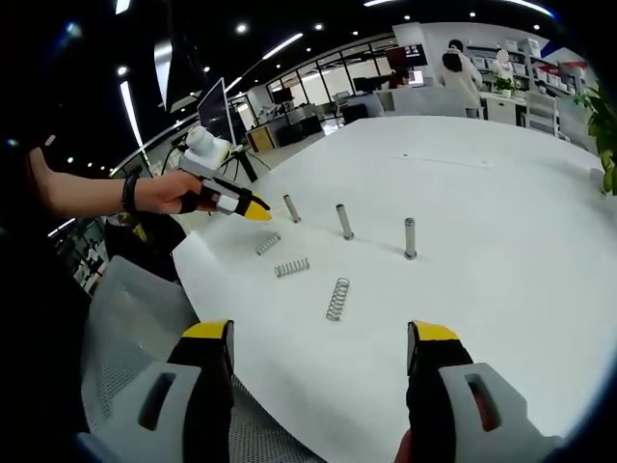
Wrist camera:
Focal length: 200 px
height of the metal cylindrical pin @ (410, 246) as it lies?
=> It stands 5.5cm high.
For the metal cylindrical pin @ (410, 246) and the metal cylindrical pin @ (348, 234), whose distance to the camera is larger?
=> It's the metal cylindrical pin @ (348, 234).
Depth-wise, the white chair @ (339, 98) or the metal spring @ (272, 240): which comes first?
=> The metal spring is the nearer one.
